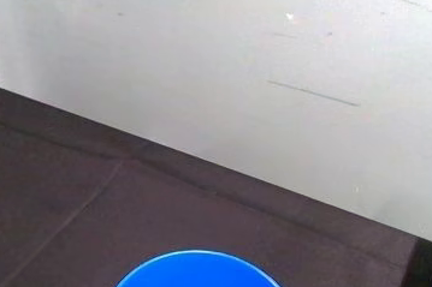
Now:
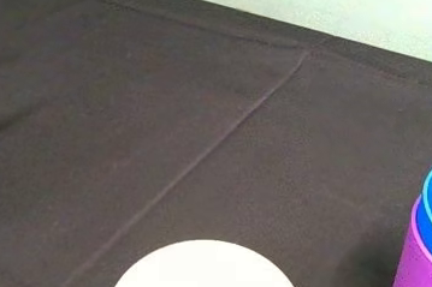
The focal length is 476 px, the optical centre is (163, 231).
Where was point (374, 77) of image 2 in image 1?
[179, 188]
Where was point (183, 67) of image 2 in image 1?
[2, 180]
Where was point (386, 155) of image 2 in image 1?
hidden
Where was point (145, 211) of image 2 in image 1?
out of view
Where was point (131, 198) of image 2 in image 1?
out of view
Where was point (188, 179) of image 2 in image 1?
out of view
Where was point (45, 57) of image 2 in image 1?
out of view
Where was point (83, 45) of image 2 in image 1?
out of view
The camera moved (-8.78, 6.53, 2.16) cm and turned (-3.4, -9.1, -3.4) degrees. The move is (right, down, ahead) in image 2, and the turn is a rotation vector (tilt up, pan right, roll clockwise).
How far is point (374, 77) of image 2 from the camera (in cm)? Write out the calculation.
In image 1: (179, 188)
Lens distortion: small
Without the rotation = (179, 188) rotated by (3.4, 9.1, 3.4) degrees = (260, 162)
Shift in x = 260 − 374 = -114 px
Pixels from centre = 260 − 163 = 97 px
Depth = (focal length × move right − pixels from centre × move ahead) / shift = (476 × (-8.78) − 97 × 2.16) / (-114) = (-4179.28 − 209.52) / (-114) = -4388.8 / (-114) = 38.5 cm
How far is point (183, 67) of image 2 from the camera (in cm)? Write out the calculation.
In image 1: (2, 180)
Lens distortion: small
Without the rotation = (2, 180) rotated by (3.4, 9.1, 3.4) degrees = (86, 147)
Shift in x = 86 − 183 = -97 px
Pixels from centre = 86 − 163 = -77 px
Depth = (focal length × move right − pixels from centre × move ahead) / shift = (476 × (-8.78) − (-77) × 2.16) / (-97) = (-4179.28 − (-166.32)) / (-97) = -4012.96 / (-97) = 41.4 cm
